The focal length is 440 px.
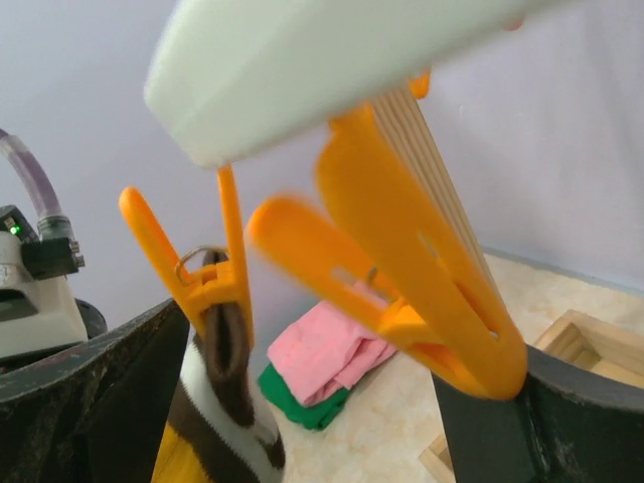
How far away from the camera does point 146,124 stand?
686 mm

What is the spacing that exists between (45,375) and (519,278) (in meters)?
0.664

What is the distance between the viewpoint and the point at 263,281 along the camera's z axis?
816 mm

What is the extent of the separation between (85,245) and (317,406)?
0.443 meters

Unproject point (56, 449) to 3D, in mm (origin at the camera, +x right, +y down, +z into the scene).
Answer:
(-45, 35, 72)

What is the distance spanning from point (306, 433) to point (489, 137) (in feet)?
1.607

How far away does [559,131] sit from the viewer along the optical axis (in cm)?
48.2

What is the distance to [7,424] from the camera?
0.197 ft

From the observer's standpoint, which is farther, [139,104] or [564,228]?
[139,104]

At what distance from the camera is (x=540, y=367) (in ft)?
0.280

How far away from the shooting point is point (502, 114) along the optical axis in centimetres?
53.4

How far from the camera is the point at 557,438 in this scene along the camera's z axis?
0.227 ft

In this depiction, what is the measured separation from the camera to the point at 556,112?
1.540 ft

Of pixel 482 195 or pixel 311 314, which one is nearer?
pixel 482 195

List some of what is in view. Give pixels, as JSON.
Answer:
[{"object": "clip", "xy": [202, 272]}]

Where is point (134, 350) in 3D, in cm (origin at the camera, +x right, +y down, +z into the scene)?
(-4.5, 2.6, 10.3)

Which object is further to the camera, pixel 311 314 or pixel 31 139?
pixel 311 314

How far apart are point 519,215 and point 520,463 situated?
608mm
